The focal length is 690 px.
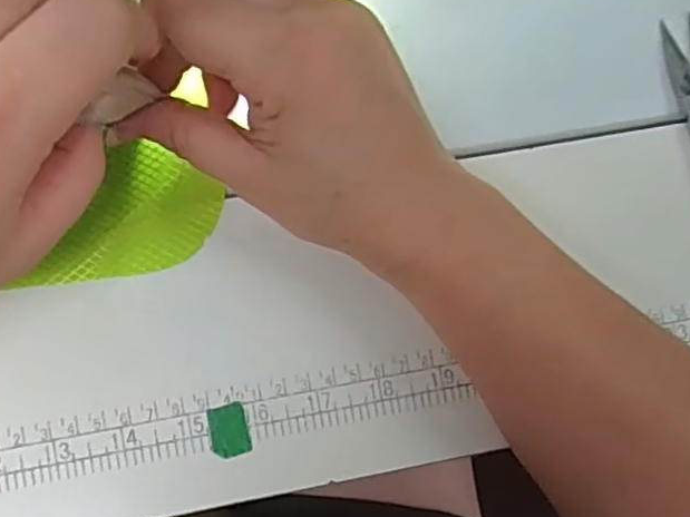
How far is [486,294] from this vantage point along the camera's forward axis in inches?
9.42

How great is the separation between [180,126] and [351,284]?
93mm

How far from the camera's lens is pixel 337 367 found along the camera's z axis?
0.903 ft

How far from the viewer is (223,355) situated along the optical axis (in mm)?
268

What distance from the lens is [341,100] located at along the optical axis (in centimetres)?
21.5

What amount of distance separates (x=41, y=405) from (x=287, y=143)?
0.454 ft

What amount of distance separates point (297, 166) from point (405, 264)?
5.1 centimetres

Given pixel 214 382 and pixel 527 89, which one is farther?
pixel 527 89

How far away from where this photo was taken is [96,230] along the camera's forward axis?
0.27 meters

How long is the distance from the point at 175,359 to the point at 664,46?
0.25 metres

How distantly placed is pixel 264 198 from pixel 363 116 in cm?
4.2

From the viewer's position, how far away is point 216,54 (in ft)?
0.68

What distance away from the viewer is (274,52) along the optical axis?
8.04 inches

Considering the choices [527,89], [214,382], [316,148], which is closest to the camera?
[316,148]

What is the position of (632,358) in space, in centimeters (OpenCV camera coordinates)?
(9.6, 3.6, 24.0)

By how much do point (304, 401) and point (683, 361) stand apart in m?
0.14

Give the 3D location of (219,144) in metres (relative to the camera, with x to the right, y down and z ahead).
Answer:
(-0.042, -0.035, 0.230)

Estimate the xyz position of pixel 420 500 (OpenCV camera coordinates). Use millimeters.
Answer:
(47, 155, 425)

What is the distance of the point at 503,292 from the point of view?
23.8cm

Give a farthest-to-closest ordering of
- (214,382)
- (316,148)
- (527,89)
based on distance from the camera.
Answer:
1. (527,89)
2. (214,382)
3. (316,148)

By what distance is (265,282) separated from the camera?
0.910 feet

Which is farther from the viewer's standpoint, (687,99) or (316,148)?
(687,99)

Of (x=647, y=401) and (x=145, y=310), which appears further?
(x=145, y=310)
